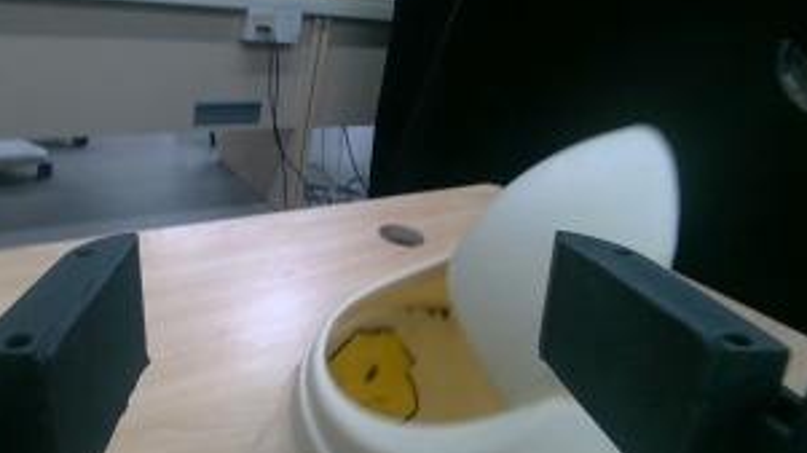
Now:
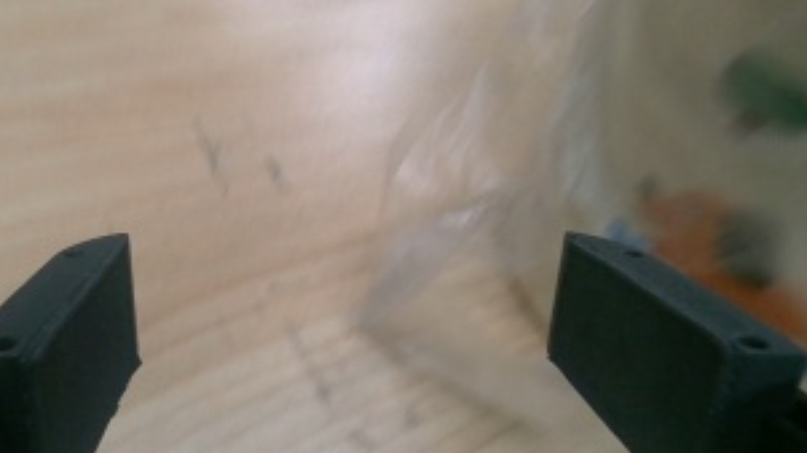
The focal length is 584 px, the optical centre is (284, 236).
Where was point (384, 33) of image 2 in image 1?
[202, 407]
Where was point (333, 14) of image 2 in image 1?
[163, 390]
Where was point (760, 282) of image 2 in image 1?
out of view
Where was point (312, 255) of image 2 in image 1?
out of view
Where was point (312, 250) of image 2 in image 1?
out of view
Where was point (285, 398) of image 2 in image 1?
out of view
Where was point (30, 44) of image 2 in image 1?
out of view
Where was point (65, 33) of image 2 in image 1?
out of view
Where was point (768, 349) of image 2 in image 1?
on the gripper
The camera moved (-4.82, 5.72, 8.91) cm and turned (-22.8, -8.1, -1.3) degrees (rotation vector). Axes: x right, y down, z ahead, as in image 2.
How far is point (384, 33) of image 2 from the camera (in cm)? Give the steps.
Same point in image 1: (202, 407)
Lens distortion: small
With the camera's turn undone = (202, 407) rotated by (22.8, 8.1, 1.3) degrees = (286, 168)
Parallax in y = 168 - 33 = 135 px
Pixels from centre = 168 - 236 = -68 px
Depth = (focal length * move down - pixels from centre * move ahead) / parallax = (584 * 5.72 - (-68) * 8.91) / 135 = (3340.48 - (-605.88)) / 135 = 3946.36 / 135 = 29.2 cm
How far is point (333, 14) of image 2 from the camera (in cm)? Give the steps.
Same point in image 1: (163, 390)
Lens distortion: small
With the camera's turn undone = (163, 390) rotated by (22.8, 8.1, 1.3) degrees = (249, 151)
Parallax in y = 151 - 14 = 137 px
Pixels from centre = 151 - 236 = -85 px
Depth = (focal length * move down - pixels from centre * move ahead) / parallax = (584 * 5.72 - (-85) * 8.91) / 137 = (3340.48 - (-757.35)) / 137 = 4097.83 / 137 = 29.9 cm
